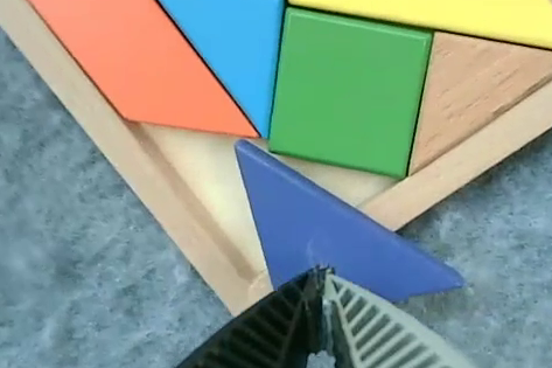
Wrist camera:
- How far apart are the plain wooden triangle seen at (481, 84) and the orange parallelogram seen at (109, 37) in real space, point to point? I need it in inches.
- about 3.6 inches
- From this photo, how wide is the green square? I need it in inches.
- about 1.4 inches
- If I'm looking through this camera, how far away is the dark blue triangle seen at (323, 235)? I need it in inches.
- about 5.2 inches
